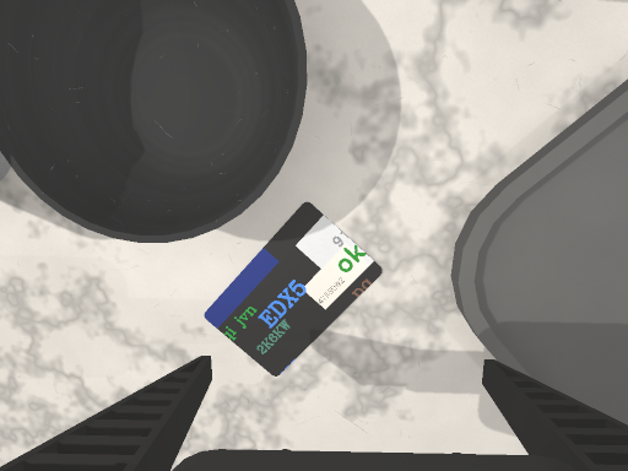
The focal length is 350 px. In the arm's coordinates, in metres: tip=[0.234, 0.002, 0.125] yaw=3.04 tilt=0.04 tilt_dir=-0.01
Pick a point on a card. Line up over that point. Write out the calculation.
Card: at (292, 290)
Spot straight below the gripper: (344, 319)
Gap right in the picture ≈ -0.027 m
Gap up in the picture ≈ 0.016 m
Picture right, in the arm's axes = (cos(yaw), sin(yaw)) = (cos(3.04), sin(3.04)) = (-0.995, 0.101)
Picture up, in the arm's axes = (-sin(yaw), cos(yaw)) = (-0.101, -0.995)
Move = gap right × picture right + gap up × picture up = -0.027 × (-0.995, 0.101) + 0.016 × (-0.101, -0.995) = (0.025, -0.019) m
Goal = tip + move = (0.234, 0.002) + (0.025, -0.019) = (0.259, -0.017) m
Distance to move = √(0.025² + (-0.019)²) = 0.031 m
Lined up before the move (within 0.02 m)? 0.031 ≥ 0.02, so no
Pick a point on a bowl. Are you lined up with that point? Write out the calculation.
Bowl: at (150, 108)
Spot straight below the gripper: (344, 319)
Gap right in the picture ≈ -0.094 m
Gap up in the picture ≈ 0.107 m
Picture right, in the arm's axes = (cos(yaw), sin(yaw)) = (cos(3.04), sin(3.04)) = (-0.995, 0.101)
Picture up, in the arm's axes = (-sin(yaw), cos(yaw)) = (-0.101, -0.995)
Move = gap right × picture right + gap up × picture up = -0.094 × (-0.995, 0.101) + 0.107 × (-0.101, -0.995) = (0.083, -0.116) m
Goal = tip + move = (0.234, 0.002) + (0.083, -0.116) = (0.317, -0.114) m
Distance to move = √(0.083² + (-0.116)²) = 0.143 m
Lined up (within 0.02 m)? 0.143 ≥ 0.02, so no
